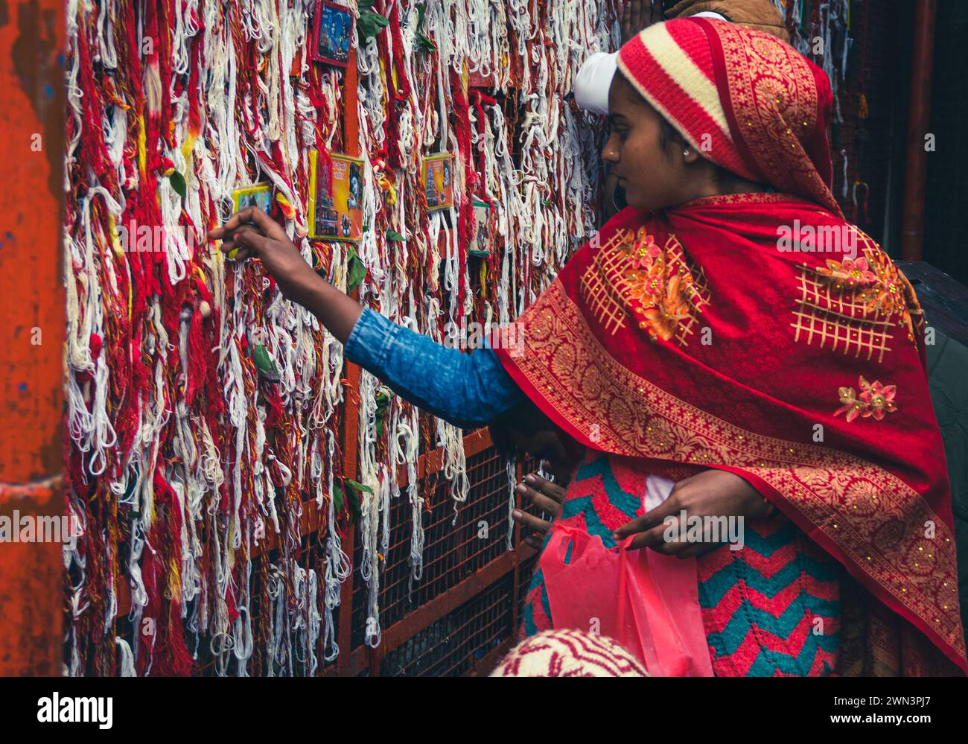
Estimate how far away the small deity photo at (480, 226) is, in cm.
289.1
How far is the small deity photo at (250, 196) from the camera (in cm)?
200.2
